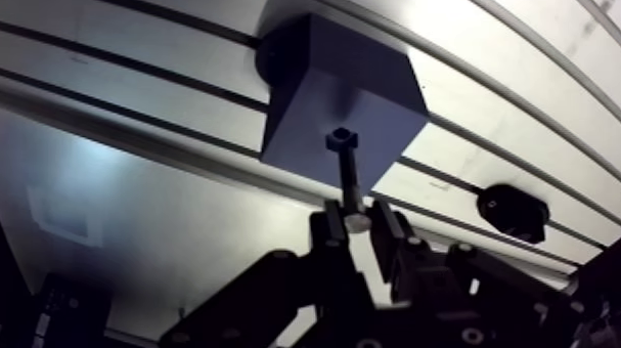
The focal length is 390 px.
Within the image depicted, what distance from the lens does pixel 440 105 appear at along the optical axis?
287mm

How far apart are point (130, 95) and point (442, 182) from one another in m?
0.28

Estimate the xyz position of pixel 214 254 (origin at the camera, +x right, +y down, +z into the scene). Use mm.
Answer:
(-108, 91, 428)

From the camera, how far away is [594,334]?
303.8 cm

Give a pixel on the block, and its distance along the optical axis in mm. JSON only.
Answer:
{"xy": [341, 97], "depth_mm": 202}

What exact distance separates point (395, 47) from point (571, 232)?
36.2 cm

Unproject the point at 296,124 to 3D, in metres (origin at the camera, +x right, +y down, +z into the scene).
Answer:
(-0.008, -0.027, 0.215)

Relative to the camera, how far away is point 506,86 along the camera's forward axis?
10.59 inches

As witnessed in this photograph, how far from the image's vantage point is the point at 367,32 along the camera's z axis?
245mm

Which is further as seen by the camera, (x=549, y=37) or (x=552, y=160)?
(x=552, y=160)

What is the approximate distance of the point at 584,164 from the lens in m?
0.33

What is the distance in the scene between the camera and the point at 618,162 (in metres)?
0.32

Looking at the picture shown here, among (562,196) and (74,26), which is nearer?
(74,26)

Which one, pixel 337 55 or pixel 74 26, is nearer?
pixel 337 55

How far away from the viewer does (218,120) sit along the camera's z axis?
30.3 cm

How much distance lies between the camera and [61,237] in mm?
422

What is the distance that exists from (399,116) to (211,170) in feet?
0.61

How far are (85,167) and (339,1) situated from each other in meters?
0.27
